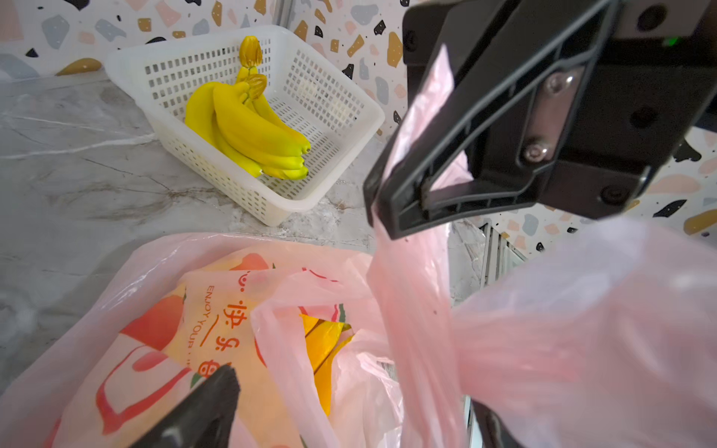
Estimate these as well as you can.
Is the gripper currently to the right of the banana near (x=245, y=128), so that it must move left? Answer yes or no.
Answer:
Yes.
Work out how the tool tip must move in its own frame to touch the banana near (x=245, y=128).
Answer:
14.1 centimetres left, 5.5 centimetres up and 28.3 centimetres forward.
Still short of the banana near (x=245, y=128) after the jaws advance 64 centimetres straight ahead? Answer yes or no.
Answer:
No.
